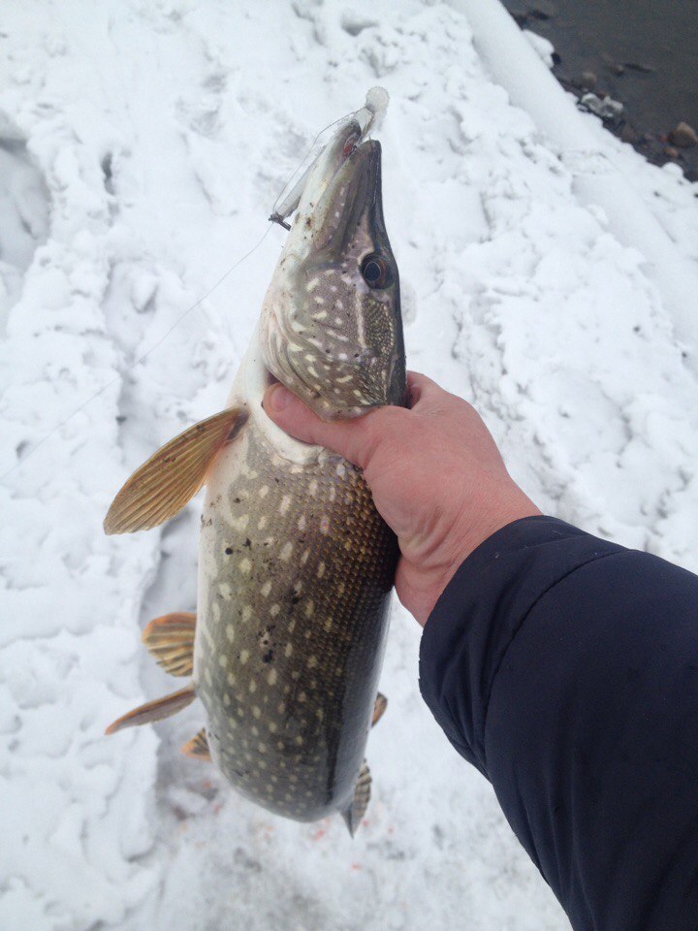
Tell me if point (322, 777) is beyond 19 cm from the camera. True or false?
true
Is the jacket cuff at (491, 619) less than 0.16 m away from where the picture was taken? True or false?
false
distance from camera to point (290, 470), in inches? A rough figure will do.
16 in
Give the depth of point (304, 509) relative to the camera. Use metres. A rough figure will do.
0.41 m
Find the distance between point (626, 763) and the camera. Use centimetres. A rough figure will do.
26 cm
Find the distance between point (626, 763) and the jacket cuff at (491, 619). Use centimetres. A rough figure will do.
9 cm
